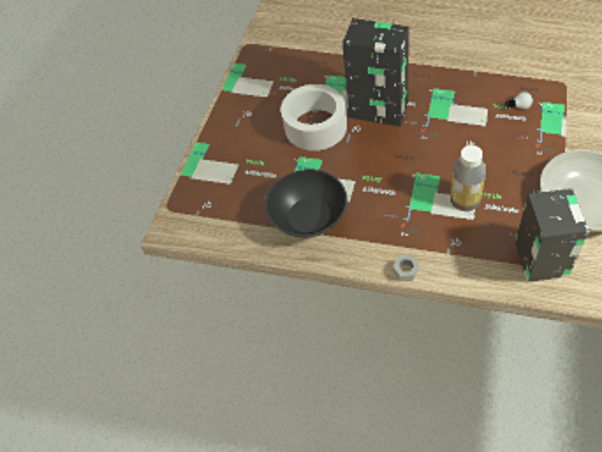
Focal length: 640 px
what is distance of the box at <377, 71> to the camera
Measure in cm.
96.8
what is distance of pixel <537, 67> to the camera
Measure in cm.
109.7
what is distance of the bowl at <307, 203> to the camera
Measure in cm.
99.4
what is distance of pixel <319, 145> to the camera
Measure in cm.
104.3
what is distance of pixel <44, 398> to the camera
Measure in cm.
177.1
what is distance of pixel <352, 60> to the camera
Measure in cm.
96.7
Give me the range from the camera to pixel <338, 120>. Measure in cm.
102.0
Pixel <558, 183> — depth in cm?
94.8
